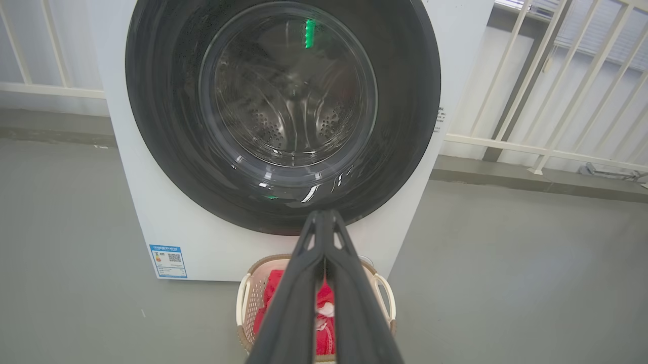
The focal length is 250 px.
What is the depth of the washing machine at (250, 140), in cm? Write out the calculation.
Real size: about 57.8 cm
Endpoints: (117, 140), (442, 140)
Size in the image = 442 - 117 = 325 px
Depth = focal length * real size / size in the image = 250 * 57.8 / 325 = 44.5 cm
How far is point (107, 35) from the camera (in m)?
0.331
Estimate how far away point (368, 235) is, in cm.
55.9
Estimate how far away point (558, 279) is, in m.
0.755
